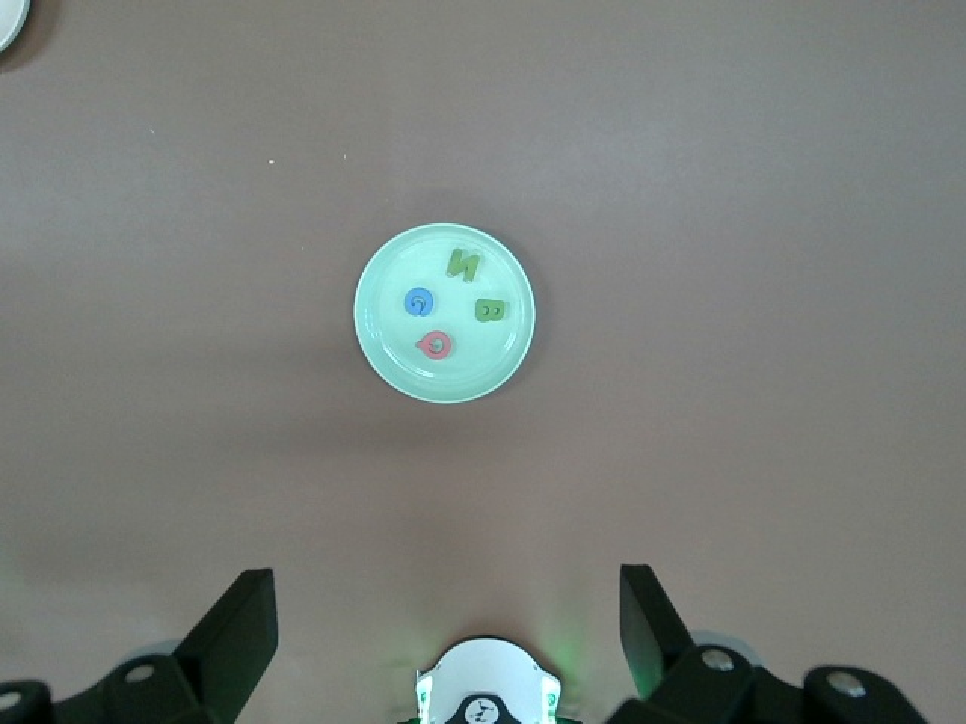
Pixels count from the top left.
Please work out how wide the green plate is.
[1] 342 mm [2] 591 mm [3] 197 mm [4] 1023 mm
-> [3]
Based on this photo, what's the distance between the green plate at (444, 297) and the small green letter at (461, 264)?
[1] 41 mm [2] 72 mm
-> [1]
